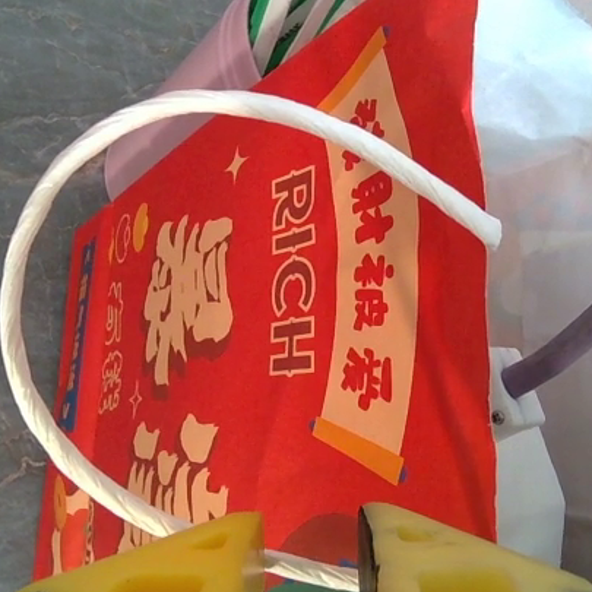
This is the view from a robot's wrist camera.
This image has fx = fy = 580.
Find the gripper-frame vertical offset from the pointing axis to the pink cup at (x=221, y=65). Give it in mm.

up 64

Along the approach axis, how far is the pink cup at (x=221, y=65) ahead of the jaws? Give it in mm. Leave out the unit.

214

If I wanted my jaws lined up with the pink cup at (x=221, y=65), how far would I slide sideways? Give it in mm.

left 42

